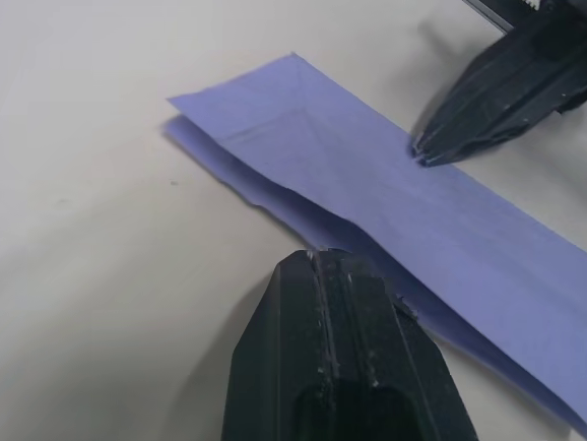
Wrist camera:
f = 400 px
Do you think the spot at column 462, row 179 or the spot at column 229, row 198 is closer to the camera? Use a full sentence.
Comparing how far the spot at column 462, row 179 and the spot at column 229, row 198 are from the camera, the nearer is the spot at column 229, row 198.
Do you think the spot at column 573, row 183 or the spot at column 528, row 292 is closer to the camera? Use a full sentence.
Comparing how far the spot at column 573, row 183 and the spot at column 528, row 292 are from the camera, the nearer is the spot at column 528, row 292.
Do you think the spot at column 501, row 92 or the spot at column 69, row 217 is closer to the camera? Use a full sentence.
Comparing how far the spot at column 501, row 92 and the spot at column 69, row 217 are from the camera, the nearer is the spot at column 69, row 217.
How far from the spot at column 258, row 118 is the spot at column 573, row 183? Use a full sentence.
The Euclidean distance from the spot at column 573, row 183 to the spot at column 258, row 118 measures 12.9 centimetres.
